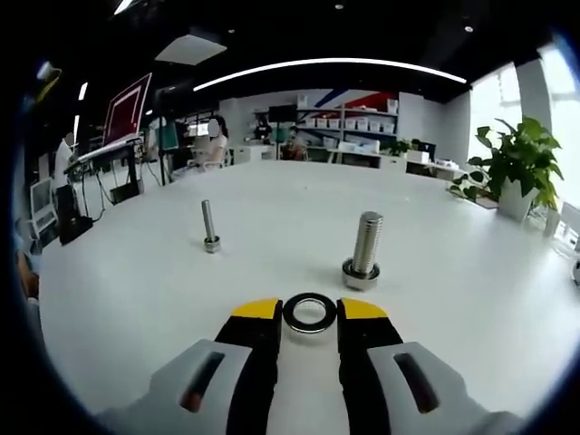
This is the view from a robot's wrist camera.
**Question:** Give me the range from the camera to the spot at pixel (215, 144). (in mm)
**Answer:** Approx. 1945mm.

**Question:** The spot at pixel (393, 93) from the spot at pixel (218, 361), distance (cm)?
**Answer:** Approx. 496.5cm.

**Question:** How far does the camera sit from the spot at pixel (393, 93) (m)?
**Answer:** Approx. 3.431m.

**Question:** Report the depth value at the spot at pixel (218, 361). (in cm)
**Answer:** Approx. 5.0cm.

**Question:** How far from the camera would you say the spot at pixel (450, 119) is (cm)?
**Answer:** Approx. 281.4cm.

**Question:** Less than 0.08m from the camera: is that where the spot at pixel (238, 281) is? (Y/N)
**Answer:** N.

